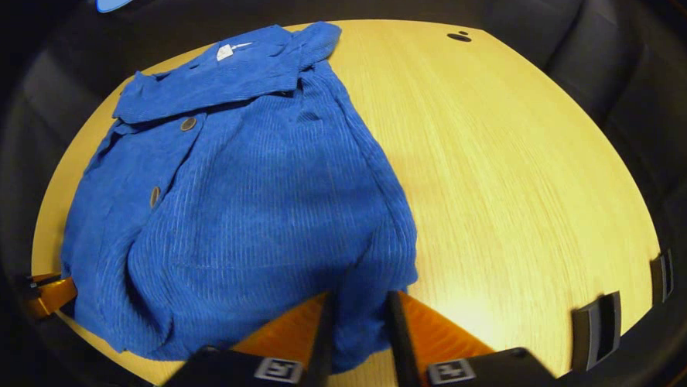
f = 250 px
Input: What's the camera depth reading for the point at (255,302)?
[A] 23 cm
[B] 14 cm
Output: [B] 14 cm
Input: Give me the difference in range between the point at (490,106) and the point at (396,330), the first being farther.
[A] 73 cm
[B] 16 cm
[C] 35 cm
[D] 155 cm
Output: [B] 16 cm
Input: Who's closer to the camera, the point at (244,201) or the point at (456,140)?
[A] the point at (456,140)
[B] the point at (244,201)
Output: [B] the point at (244,201)
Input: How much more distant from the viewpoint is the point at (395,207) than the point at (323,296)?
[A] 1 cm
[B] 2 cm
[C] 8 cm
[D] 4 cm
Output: [D] 4 cm
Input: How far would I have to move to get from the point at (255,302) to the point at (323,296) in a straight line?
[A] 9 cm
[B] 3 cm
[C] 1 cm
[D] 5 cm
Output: [D] 5 cm
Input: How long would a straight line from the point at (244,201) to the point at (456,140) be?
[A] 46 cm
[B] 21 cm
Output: [B] 21 cm
